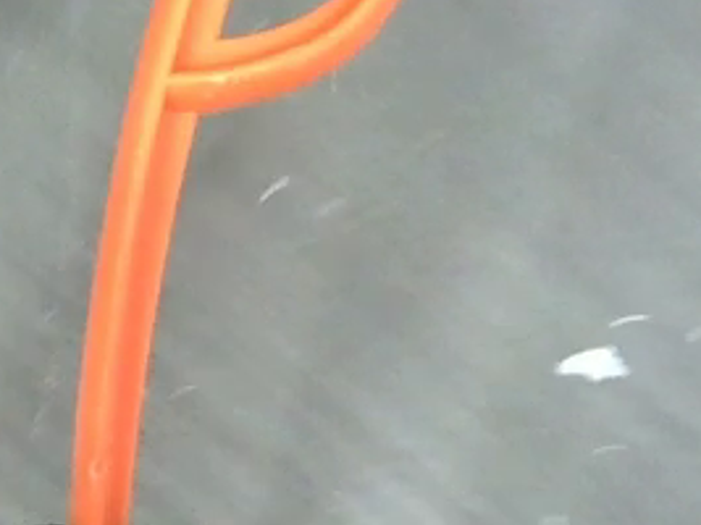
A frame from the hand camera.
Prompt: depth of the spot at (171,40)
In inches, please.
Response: Around 4.8 in

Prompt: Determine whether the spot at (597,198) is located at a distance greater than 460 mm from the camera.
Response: Nope

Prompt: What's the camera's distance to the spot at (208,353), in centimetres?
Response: Around 25.5 cm

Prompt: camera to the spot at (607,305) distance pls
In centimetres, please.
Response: Around 27.5 cm

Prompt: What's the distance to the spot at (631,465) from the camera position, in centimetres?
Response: Around 27.4 cm

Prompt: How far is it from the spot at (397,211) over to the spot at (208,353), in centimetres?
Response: Around 5.3 cm

